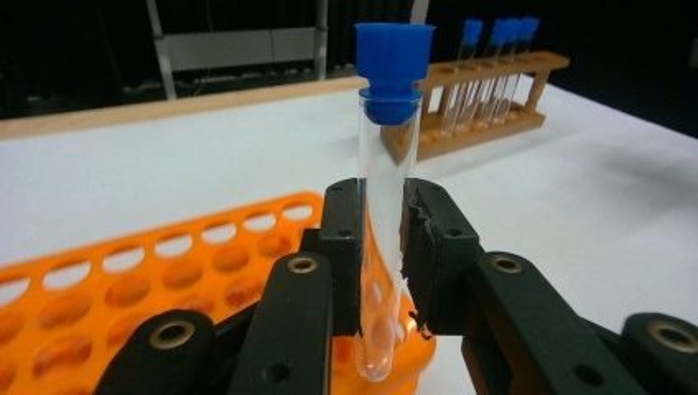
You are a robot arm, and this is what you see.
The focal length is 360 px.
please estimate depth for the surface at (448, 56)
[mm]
1468
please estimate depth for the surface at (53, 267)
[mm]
162
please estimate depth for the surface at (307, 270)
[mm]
70
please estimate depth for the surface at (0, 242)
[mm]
233
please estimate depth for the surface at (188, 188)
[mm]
297
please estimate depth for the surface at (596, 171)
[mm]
379
